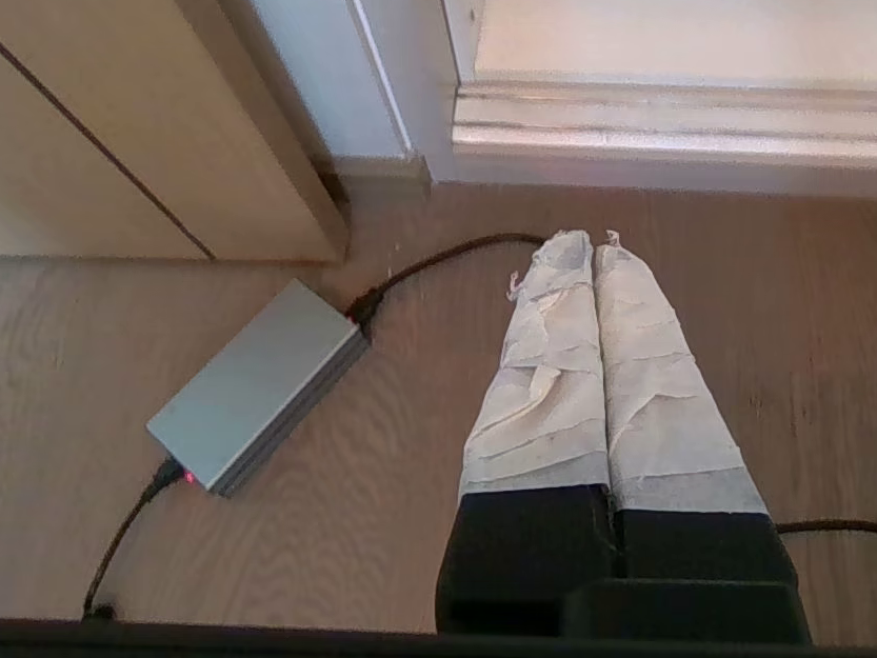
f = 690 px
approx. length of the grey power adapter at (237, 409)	0.213 m
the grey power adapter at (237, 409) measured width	0.110 m
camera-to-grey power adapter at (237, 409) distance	0.691 m
